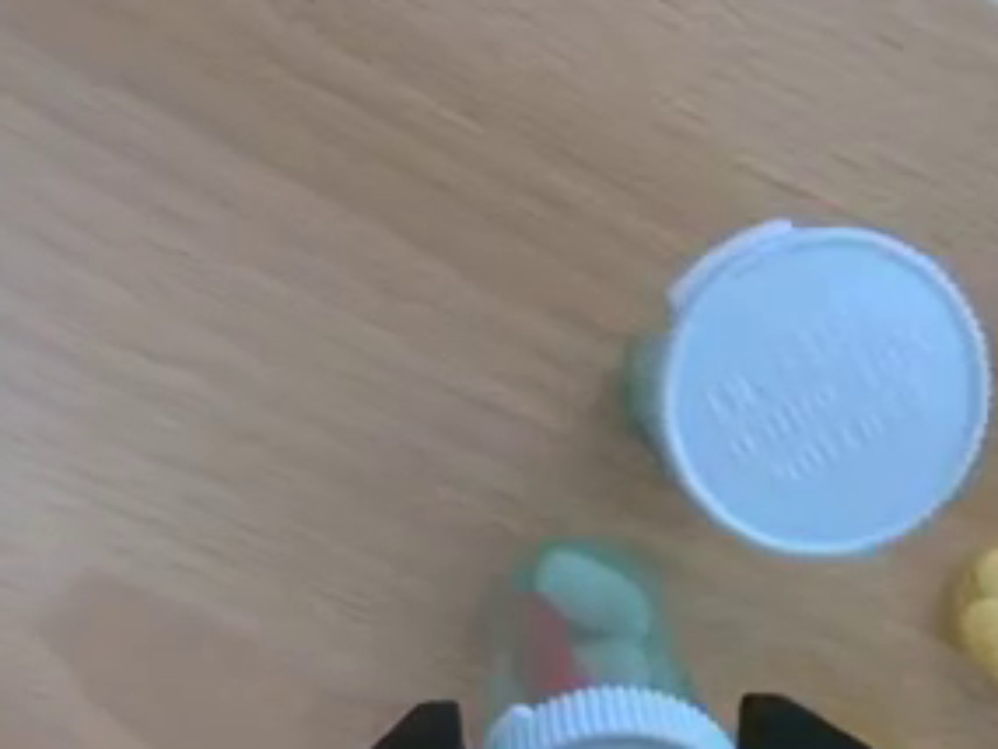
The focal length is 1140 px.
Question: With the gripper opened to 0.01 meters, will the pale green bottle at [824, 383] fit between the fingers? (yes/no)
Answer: No

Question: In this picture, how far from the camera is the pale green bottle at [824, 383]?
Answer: The depth is 0.088 meters.

